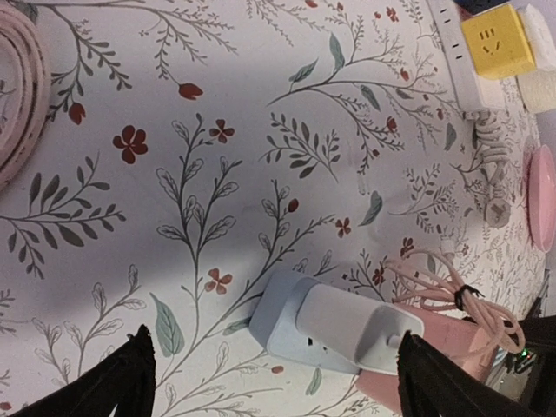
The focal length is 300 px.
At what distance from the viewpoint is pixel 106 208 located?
0.392 feet

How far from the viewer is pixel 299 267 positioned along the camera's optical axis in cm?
16.6

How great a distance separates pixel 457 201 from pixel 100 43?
0.303 meters

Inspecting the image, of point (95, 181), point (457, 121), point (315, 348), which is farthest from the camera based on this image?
point (457, 121)

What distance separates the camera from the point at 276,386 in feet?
0.521

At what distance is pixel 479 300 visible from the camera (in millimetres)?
118

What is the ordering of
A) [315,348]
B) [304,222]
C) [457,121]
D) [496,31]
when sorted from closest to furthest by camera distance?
1. [315,348]
2. [304,222]
3. [496,31]
4. [457,121]

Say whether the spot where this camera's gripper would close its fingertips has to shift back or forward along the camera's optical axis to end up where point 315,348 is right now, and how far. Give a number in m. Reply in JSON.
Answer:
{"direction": "forward", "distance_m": 0.044}

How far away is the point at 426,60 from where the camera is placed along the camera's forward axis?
23.1cm

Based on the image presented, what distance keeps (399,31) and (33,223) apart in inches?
11.46

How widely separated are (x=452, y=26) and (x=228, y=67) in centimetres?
24.6

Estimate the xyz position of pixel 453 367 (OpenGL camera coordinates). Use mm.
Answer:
(51, -47, -65)

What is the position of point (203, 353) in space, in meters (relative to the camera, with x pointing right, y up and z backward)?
(-0.038, -0.078, -0.140)

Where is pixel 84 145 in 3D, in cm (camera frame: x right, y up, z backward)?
(-8.7, 2.7, -11.4)

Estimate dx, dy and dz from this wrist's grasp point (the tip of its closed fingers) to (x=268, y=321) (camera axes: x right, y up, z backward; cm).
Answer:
(-0.4, -0.5, -4.4)

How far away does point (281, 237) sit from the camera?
16.1 cm

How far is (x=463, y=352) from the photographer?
118 mm

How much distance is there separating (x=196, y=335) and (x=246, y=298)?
33 millimetres

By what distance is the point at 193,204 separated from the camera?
5.46 inches

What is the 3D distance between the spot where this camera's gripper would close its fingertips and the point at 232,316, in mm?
59

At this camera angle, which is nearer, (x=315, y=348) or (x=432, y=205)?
(x=315, y=348)

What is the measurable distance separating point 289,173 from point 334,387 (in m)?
0.152

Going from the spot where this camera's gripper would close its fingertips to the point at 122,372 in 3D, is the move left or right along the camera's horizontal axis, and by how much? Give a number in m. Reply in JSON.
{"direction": "left", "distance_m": 0.045}

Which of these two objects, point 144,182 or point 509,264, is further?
point 509,264

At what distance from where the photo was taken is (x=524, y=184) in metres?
0.365

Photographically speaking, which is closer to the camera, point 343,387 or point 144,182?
point 144,182

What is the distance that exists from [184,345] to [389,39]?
0.857 ft
